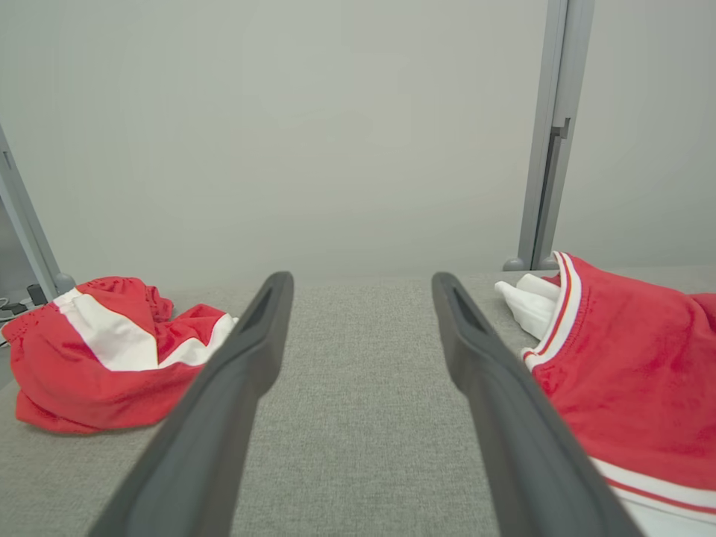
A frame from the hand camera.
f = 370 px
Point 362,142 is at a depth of 633 millimetres.
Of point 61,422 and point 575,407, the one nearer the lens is point 575,407.
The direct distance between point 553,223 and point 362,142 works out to 391 millimetres.
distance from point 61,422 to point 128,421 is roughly 51 millimetres
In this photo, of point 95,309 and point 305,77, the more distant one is point 305,77.
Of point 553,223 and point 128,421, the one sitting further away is point 553,223.
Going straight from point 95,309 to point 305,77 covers 475 millimetres.
